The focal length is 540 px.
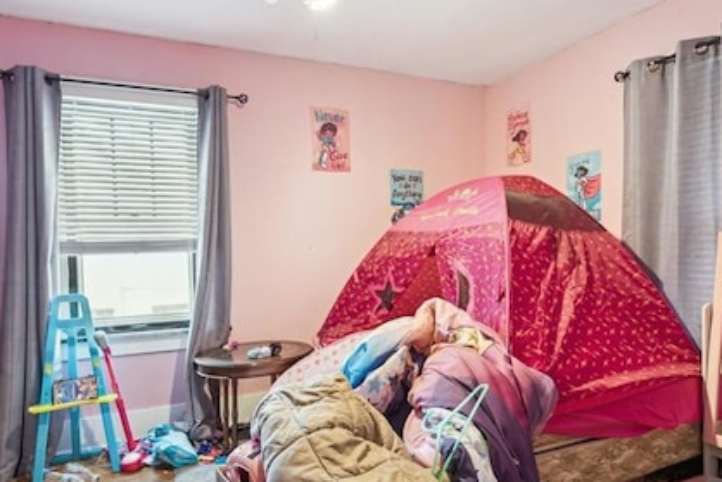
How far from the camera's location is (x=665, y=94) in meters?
2.50

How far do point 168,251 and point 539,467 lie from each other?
2.30 m

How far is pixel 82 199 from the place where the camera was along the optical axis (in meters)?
3.00

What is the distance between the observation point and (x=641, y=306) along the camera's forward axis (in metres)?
2.24

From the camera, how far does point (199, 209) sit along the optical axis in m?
3.16

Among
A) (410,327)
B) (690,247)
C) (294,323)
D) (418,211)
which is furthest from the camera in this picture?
(294,323)

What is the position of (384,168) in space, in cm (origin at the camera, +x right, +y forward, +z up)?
(17, 366, 50)

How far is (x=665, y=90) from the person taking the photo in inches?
98.3

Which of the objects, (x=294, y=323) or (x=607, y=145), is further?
(x=294, y=323)

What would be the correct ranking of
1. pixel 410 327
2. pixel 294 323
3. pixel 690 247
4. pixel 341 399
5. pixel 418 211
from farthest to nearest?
pixel 294 323, pixel 418 211, pixel 690 247, pixel 410 327, pixel 341 399

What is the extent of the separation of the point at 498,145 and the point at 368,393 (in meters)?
2.56

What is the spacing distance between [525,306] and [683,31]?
1563mm

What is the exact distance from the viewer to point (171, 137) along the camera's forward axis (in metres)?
3.15

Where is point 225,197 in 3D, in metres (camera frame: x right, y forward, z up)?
(-0.77, 3.15, 0.25)

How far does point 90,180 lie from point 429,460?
243cm

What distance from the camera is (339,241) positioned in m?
3.56

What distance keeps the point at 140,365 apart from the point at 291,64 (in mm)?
1966

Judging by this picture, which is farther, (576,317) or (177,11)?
(177,11)

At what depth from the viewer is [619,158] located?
2.85m

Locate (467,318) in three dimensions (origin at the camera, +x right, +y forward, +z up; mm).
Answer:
(399, 2007, -287)

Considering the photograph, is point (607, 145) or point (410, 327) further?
point (607, 145)

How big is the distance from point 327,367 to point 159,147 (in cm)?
165

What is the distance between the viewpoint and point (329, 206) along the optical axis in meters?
3.52
